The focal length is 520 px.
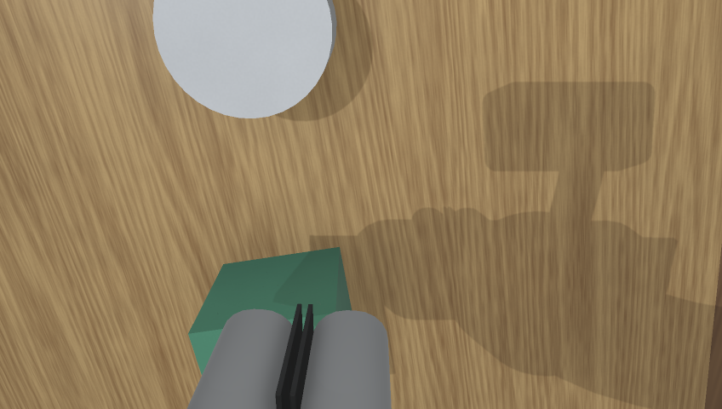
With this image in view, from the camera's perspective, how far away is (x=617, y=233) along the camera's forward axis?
218 millimetres

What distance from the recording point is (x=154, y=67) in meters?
0.19

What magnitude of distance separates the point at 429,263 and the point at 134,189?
12.4 centimetres

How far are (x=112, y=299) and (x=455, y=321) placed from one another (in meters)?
0.15

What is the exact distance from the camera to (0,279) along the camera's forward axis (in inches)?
8.75

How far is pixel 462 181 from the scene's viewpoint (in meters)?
0.21

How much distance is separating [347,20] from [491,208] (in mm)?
93

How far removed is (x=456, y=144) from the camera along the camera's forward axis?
0.20 metres

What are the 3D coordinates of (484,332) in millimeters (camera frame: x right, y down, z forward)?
(55, 57, 234)

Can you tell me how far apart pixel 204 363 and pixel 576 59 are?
0.17m

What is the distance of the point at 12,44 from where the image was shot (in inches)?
7.41

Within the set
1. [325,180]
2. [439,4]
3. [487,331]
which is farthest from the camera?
[487,331]

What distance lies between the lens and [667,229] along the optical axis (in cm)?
21.7

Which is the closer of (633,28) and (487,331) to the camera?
(633,28)

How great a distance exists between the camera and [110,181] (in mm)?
207

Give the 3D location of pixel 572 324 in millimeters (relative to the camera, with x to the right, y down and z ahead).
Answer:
(94, 53, 233)

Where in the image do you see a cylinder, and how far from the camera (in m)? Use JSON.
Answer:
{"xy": [245, 51], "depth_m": 0.152}

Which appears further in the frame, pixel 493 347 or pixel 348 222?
pixel 493 347
